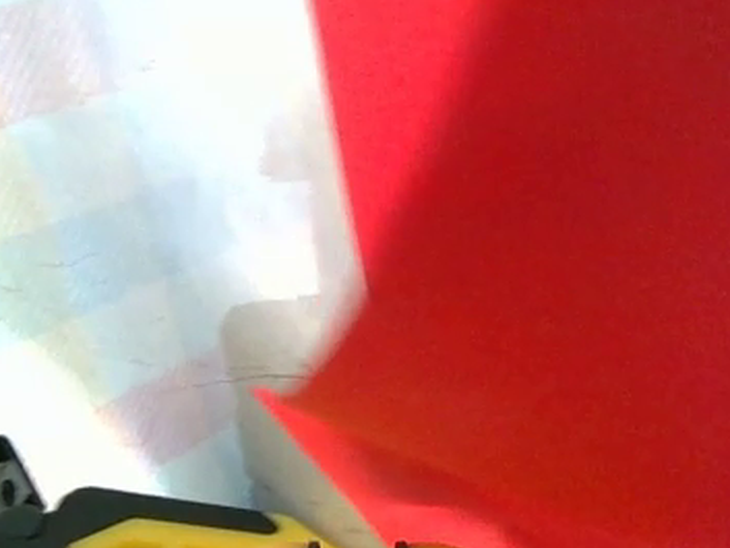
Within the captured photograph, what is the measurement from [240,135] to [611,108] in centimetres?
5.9

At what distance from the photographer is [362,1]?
0.284 ft

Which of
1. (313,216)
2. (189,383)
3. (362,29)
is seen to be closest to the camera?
(362,29)

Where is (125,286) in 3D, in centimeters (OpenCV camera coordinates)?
(-5.0, 0.3, 16.8)

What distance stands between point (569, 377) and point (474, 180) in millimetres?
22

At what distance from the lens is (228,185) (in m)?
0.12

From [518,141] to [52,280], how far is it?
15.6 centimetres

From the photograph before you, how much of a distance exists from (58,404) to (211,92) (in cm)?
16.3

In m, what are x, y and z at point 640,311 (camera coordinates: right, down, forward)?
(0.025, 0.003, 0.074)

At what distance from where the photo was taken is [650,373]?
76 mm

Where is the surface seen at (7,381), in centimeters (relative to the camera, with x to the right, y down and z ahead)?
(-12.7, 3.8, 28.5)

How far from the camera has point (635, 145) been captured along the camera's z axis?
2.69 inches

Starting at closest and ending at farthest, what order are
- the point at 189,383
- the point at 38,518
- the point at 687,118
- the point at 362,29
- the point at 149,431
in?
1. the point at 687,118
2. the point at 362,29
3. the point at 38,518
4. the point at 189,383
5. the point at 149,431

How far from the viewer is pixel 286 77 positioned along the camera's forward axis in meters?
0.10

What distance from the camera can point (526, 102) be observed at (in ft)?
0.24

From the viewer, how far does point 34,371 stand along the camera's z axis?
251 mm

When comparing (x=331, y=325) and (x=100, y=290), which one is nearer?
(x=331, y=325)

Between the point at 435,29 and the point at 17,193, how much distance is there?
0.15m

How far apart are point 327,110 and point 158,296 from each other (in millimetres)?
73

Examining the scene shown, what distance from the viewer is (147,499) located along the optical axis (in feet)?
0.48

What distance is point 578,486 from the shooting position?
0.290ft

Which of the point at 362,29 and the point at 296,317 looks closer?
the point at 362,29
